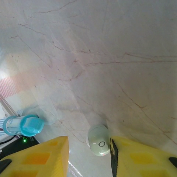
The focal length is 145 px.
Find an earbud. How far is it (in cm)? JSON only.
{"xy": [99, 140], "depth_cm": 9.3}
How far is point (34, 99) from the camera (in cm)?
20.1
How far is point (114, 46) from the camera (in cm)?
6.7
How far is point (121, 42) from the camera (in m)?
0.06
